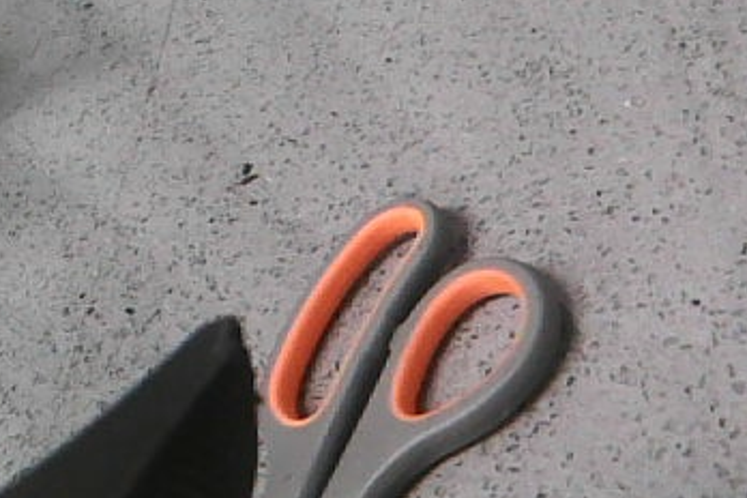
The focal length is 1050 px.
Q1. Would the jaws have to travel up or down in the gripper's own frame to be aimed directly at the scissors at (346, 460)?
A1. down

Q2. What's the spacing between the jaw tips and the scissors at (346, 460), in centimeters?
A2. 15.3

